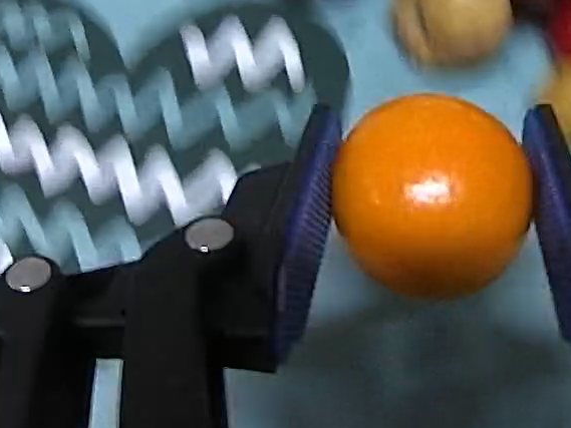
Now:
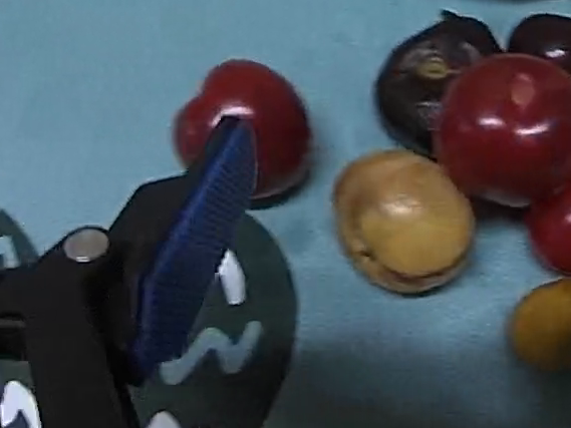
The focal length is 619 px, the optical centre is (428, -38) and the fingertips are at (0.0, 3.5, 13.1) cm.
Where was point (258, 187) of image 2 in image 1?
out of view
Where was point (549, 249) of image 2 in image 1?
[568, 43]
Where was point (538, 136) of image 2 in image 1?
out of view
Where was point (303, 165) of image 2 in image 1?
out of view
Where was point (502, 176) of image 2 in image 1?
out of view
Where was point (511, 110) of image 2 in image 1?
out of view
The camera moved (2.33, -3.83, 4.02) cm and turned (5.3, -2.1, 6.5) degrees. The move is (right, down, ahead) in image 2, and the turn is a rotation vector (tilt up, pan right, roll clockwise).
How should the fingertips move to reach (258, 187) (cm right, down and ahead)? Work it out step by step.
Match in image 1: out of view, so can't triangulate
Estimated depth ≈ 16.2 cm
Right of the camera ≈ -4.8 cm
Down from the camera ≈ 6.4 cm
From the fingertips = (right, down, depth) - fingertips = (-4.8, 6.4, 16.2) - (0.0, 3.5, 13.1) = (-4.8, 2.9, 3.1) cm
Is that point where the fingertips would close? no
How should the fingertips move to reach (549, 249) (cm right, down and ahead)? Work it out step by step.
Match in image 1: (568, 43)
Lens distortion: too large to triangulate
Estimated depth ≈ 14.9 cm
Right of the camera ≈ 3.2 cm
Down from the camera ≈ 7.6 cm
From the fingertips = (right, down, depth) - fingertips = (3.2, 7.6, 14.9) - (0.0, 3.5, 13.1) = (3.2, 4.1, 1.8) cm
Is that point where the fingertips would close? no
